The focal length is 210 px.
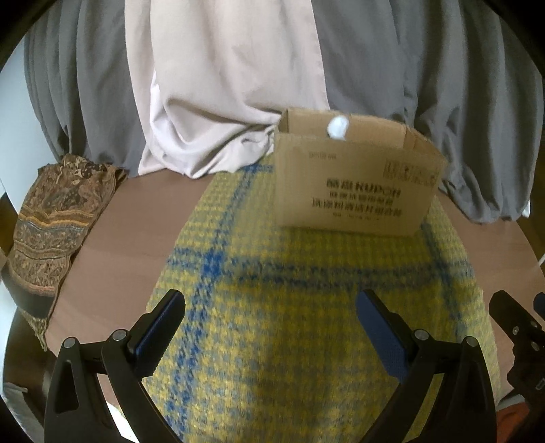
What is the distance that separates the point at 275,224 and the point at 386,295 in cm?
20.3

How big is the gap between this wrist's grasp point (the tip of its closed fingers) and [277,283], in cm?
13.9

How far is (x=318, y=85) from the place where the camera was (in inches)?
16.51

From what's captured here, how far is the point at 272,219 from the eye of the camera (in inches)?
13.75

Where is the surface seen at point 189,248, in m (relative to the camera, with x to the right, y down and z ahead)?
(-0.128, 0.028, 0.314)

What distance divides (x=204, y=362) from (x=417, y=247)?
1.151 feet

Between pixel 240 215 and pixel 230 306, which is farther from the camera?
pixel 240 215

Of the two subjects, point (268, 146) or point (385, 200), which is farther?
point (268, 146)

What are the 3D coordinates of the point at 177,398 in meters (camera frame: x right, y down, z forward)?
(-0.103, 0.185, 0.160)

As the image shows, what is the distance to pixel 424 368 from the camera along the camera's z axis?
44 millimetres

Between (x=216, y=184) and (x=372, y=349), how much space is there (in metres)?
0.413

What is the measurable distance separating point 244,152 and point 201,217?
197 mm

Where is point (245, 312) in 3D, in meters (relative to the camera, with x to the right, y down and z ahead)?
(-0.029, 0.097, 0.238)

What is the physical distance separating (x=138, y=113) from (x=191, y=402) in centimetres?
70.4

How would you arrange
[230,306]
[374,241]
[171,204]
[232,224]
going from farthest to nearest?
[171,204], [232,224], [374,241], [230,306]

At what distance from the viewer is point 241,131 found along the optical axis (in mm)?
463

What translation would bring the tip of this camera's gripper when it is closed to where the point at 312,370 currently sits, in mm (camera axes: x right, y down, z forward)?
(45, 112, 54)

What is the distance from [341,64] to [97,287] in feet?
2.196

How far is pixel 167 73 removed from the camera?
28.0 cm

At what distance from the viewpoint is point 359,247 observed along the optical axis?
29.8 centimetres

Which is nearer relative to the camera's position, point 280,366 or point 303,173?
point 280,366

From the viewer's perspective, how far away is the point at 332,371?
181 mm

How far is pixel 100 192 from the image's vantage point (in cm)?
46.8

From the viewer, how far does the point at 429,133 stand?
0.348 meters

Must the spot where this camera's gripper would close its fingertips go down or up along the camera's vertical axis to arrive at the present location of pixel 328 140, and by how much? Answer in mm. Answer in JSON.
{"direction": "up", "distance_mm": 138}

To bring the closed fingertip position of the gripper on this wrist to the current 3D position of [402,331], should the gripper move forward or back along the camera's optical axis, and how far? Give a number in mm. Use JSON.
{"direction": "back", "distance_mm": 64}

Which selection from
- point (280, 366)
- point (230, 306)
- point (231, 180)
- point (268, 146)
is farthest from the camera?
point (268, 146)
